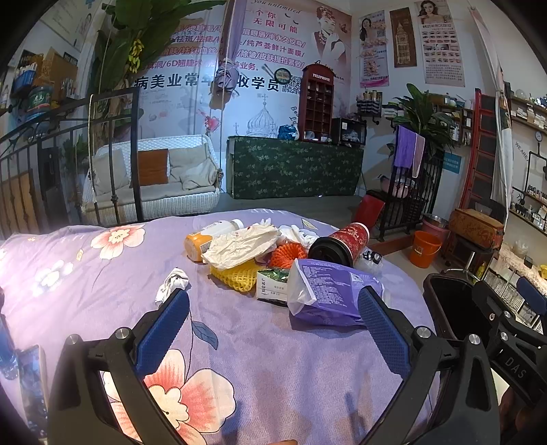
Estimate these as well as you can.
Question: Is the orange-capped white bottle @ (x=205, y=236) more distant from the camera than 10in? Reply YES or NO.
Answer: YES

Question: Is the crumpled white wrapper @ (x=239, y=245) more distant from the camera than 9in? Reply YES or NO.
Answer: YES

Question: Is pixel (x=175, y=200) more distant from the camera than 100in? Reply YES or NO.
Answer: NO

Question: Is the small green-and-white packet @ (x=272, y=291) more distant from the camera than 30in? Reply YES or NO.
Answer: NO

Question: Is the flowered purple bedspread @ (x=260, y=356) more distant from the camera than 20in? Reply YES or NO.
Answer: NO

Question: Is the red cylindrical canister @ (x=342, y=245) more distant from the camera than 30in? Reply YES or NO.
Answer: NO

